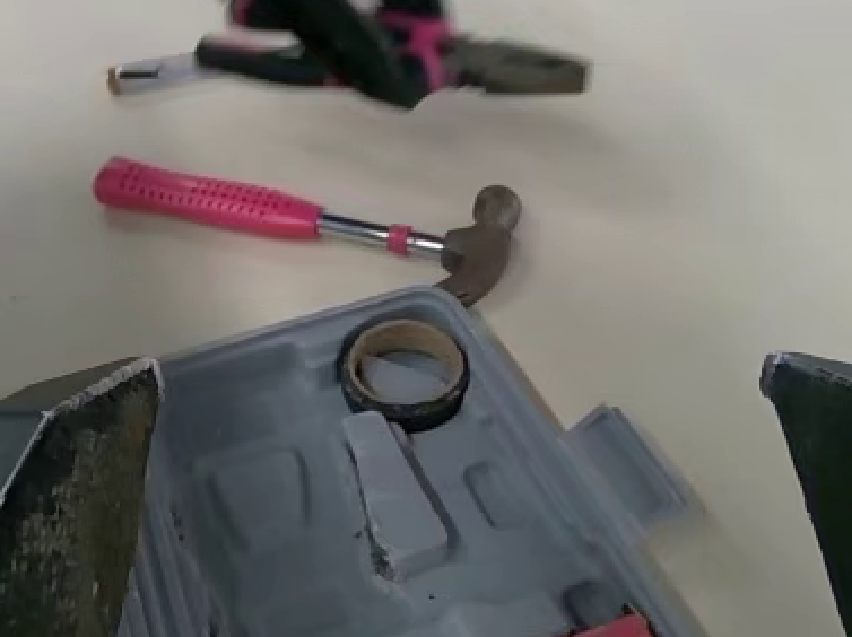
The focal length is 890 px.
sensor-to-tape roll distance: 31 cm
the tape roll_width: 4 cm
